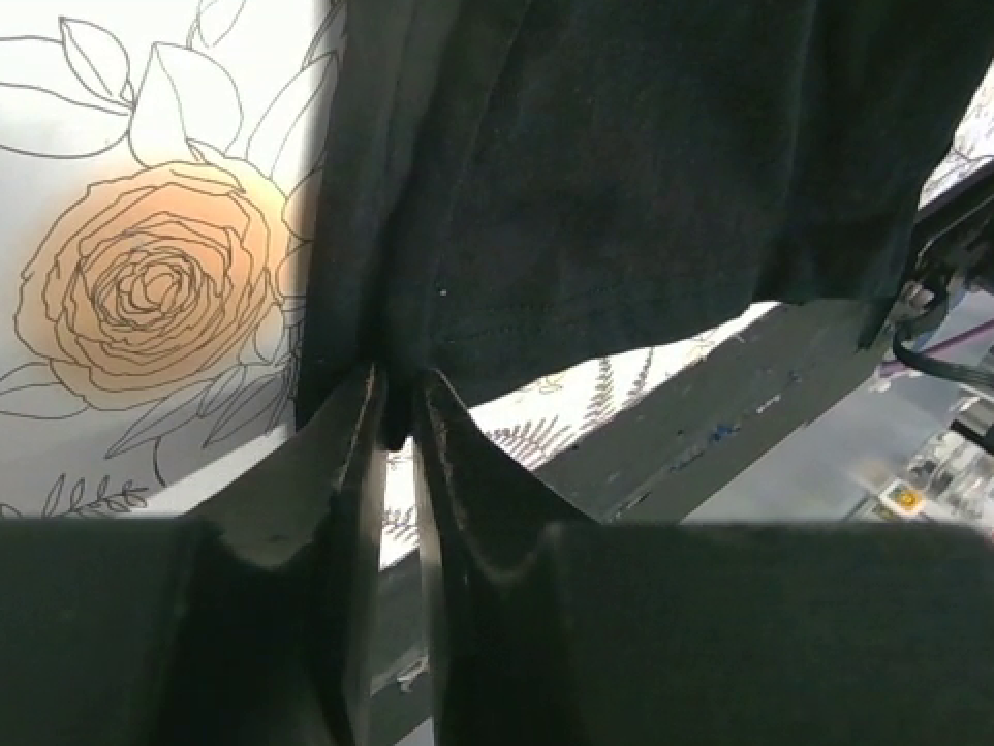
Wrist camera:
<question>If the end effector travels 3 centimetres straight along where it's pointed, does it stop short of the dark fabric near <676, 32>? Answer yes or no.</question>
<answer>yes</answer>
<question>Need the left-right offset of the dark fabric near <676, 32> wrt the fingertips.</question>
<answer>5.3 centimetres to the right</answer>
